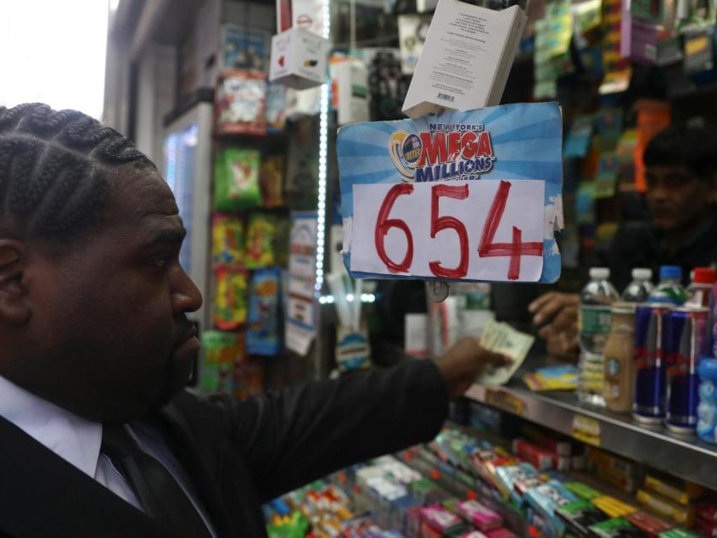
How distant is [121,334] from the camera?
2.96ft

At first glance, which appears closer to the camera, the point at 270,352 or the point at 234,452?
the point at 234,452

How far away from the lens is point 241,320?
329cm

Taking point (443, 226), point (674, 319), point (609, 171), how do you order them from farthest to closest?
point (609, 171) > point (674, 319) > point (443, 226)

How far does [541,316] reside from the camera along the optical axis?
1.77 metres

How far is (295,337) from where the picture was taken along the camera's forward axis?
8.13 feet

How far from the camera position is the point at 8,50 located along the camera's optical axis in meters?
3.36

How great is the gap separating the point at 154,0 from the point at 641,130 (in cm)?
300

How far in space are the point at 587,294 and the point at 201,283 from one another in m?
2.36

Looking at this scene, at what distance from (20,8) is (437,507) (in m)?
3.06

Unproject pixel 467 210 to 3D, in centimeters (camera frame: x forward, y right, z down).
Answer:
(76, 13, -7)

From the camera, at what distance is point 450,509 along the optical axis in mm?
1644

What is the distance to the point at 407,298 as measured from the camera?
84.7 inches

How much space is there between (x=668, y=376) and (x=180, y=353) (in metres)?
0.89

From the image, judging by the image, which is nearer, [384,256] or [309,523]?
[384,256]

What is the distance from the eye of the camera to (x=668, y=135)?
7.51ft

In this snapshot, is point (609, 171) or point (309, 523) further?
point (609, 171)

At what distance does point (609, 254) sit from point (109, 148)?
228 centimetres

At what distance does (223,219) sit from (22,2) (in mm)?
1427

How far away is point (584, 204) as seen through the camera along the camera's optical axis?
302 centimetres

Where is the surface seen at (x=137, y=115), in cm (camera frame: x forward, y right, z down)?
(544, -191, -133)

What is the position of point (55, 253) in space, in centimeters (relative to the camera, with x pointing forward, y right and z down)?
(86, -42, -2)

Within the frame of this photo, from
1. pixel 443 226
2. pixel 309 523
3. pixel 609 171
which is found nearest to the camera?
pixel 443 226
